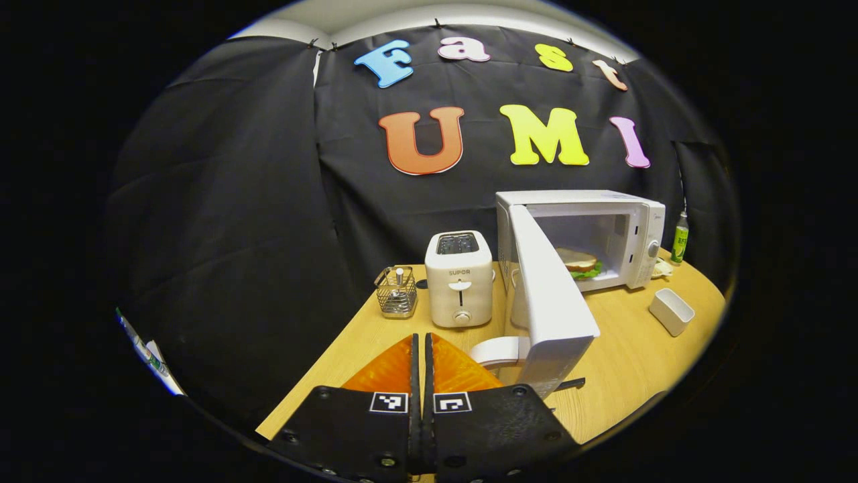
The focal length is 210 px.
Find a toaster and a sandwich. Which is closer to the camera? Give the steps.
Toaster: at (460, 274), depth ≈ 34.6 cm
Sandwich: at (582, 263), depth ≈ 38.9 cm
Comparison: 34.6 < 38.9
Answer: toaster
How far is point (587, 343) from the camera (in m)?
0.062
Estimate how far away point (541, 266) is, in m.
0.125
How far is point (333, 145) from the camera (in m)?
0.666
